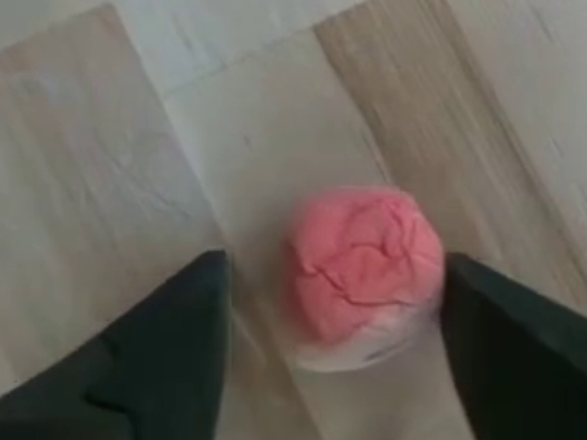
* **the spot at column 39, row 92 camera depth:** 0.109 m
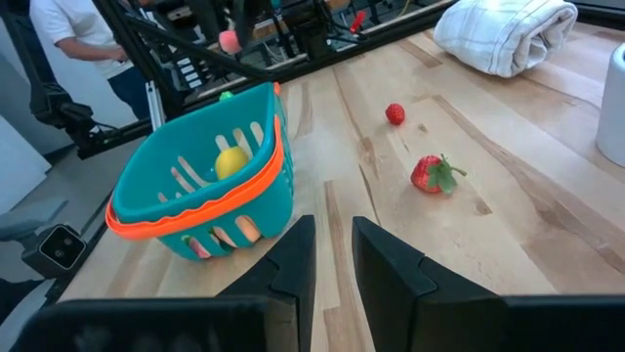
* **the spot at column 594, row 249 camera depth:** 0.204 m
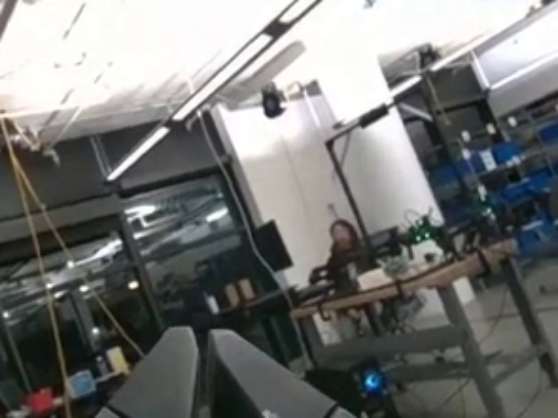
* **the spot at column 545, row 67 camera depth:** 5.640 m
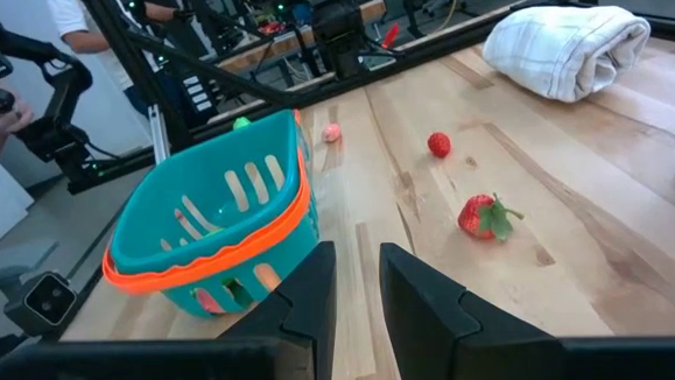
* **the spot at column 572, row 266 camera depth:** 0.251 m
